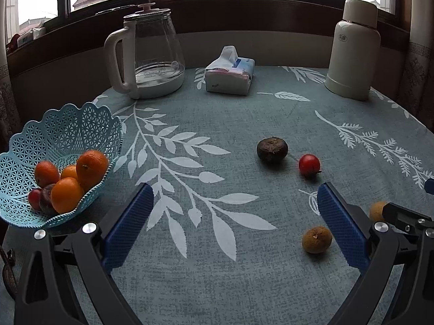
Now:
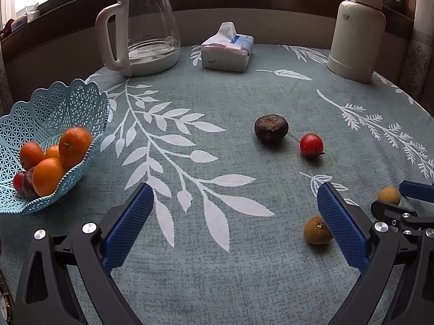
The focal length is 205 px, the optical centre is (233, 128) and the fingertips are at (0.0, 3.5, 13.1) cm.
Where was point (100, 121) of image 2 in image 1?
[113, 144]
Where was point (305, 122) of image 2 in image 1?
[304, 142]
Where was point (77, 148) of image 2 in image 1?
[94, 170]
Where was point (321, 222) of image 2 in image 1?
[317, 232]
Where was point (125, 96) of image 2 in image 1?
[134, 119]
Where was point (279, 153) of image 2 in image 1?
[280, 172]
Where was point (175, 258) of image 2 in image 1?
[188, 267]
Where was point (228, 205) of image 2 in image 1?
[235, 220]
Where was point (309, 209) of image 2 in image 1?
[307, 223]
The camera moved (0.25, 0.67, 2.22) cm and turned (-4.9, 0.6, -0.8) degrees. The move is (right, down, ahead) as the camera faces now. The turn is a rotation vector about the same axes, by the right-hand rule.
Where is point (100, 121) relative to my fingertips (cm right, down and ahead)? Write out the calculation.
In image 1: (113, 144)
Lens distortion: too large to triangulate
Depth by eye ≈ 20.6 cm
Right of the camera ≈ -15.8 cm
Down from the camera ≈ -0.8 cm
From the fingertips = (right, down, depth) - fingertips = (-15.8, -0.8, 20.6) - (0.0, 3.5, 13.1) = (-15.8, -4.3, 7.5) cm
If I closed now, would that point be between the fingertips? no
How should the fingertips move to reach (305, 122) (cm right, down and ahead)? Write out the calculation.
In image 1: (304, 142)
Lens distortion: small
Corrected for the turn = (304, 142) rotated by (4.9, -0.6, 0.8) degrees = (301, 125)
Disparity in x = 301 - 305 = -4 px, too small to triangulate
Depth by eye ≈ 27.1 cm
Right of the camera ≈ 9.9 cm
Down from the camera ≈ -0.8 cm
From the fingertips = (right, down, depth) - fingertips = (9.9, -0.8, 27.1) - (0.0, 3.5, 13.1) = (9.9, -4.3, 14.0) cm
If I closed now, would that point be between the fingertips? no
